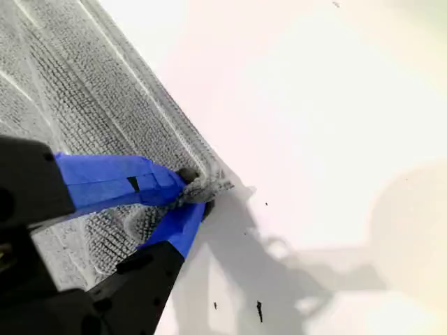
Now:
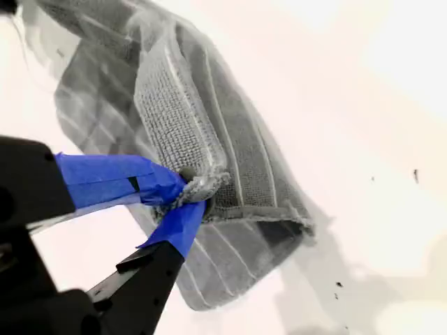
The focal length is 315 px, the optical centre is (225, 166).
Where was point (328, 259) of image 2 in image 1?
out of view
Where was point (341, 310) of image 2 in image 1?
out of view
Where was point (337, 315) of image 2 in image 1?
out of view
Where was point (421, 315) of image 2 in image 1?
out of view
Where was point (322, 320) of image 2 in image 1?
out of view
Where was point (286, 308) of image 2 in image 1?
out of view
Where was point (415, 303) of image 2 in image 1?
out of view
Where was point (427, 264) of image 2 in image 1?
out of view
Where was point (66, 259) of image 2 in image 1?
out of view
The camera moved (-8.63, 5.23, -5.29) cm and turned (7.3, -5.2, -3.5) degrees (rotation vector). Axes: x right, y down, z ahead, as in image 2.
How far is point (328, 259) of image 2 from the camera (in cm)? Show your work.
Same point in image 1: out of view, so can't triangulate
Estimated depth: about 21.2 cm
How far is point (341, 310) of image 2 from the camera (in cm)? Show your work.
Same point in image 1: out of view, so can't triangulate
Estimated depth: about 21.0 cm
